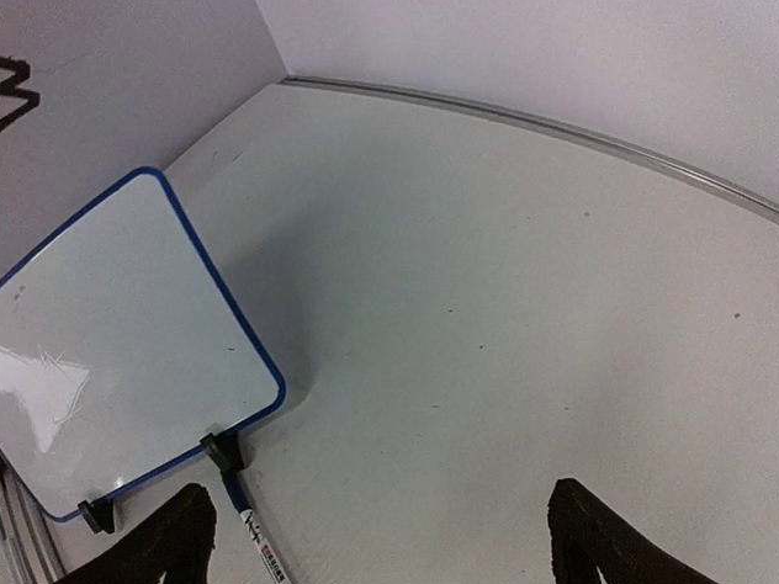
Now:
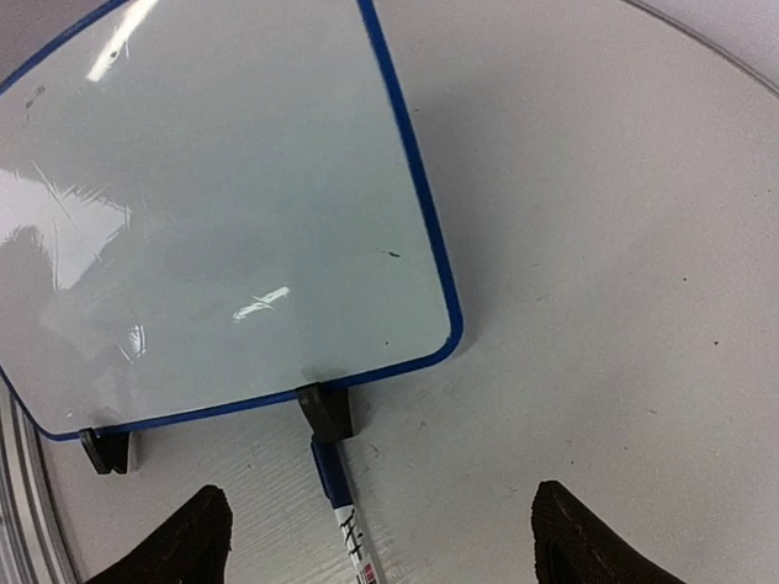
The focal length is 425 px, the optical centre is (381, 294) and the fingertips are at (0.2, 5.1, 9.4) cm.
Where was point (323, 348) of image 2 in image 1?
[209, 415]
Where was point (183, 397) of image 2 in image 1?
[137, 466]
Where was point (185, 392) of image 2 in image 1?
[138, 463]
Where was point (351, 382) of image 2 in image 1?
[233, 432]
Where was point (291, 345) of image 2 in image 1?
[191, 418]
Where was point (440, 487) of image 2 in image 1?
[302, 486]
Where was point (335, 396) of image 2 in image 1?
[225, 442]
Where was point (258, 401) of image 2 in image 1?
[182, 457]
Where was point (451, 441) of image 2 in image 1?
[304, 456]
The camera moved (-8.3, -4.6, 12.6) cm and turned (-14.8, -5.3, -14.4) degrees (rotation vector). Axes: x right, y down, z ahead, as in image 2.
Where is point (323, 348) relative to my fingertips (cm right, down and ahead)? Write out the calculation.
Match in image 1: (209, 415)
Lens distortion: too large to triangulate
Estimated depth ≈ 19.2 cm
Right of the camera = (x - centre x) · depth / focal length = (323 - 381) · 19.2 / 425 = -2.6 cm
Down from the camera = (y - centre y) · depth / focal length = (348 - 294) · 19.2 / 425 = 2.4 cm
From the fingertips = (right, down, depth) - fingertips = (-2.6, 2.4, 19.2) - (0.2, 5.1, 9.4) = (-2.8, -2.7, 9.8) cm
Would closing now pinch that exact spot? no
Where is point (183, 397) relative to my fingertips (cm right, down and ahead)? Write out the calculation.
Match in image 1: (137, 466)
Lens distortion: too large to triangulate
Estimated depth ≈ 20.3 cm
Right of the camera ≈ -10.4 cm
Down from the camera ≈ 5.4 cm
From the fingertips = (right, down, depth) - fingertips = (-10.4, 5.4, 20.3) - (0.2, 5.1, 9.4) = (-10.6, 0.3, 10.9) cm
Would closing now pinch that exact spot? no
